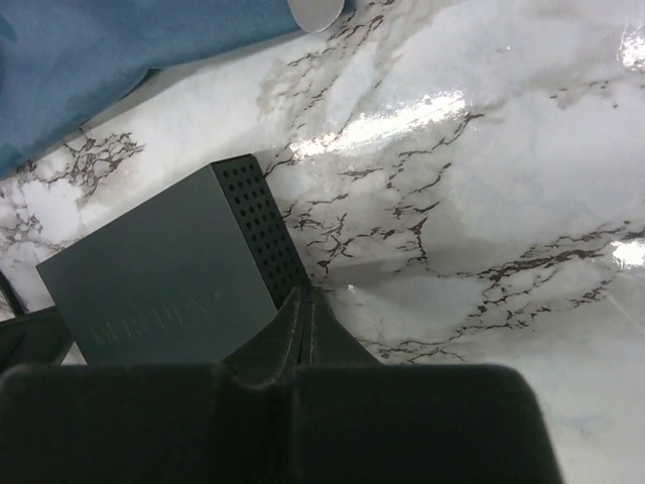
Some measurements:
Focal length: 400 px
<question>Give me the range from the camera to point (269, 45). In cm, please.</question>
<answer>14.0 cm</answer>
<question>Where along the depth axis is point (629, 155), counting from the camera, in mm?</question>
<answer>103 mm</answer>
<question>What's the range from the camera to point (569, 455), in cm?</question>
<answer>13.6 cm</answer>
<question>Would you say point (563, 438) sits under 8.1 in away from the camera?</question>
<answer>yes</answer>
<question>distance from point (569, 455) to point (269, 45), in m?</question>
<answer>0.179 m</answer>
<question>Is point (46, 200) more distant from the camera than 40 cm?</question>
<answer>no</answer>
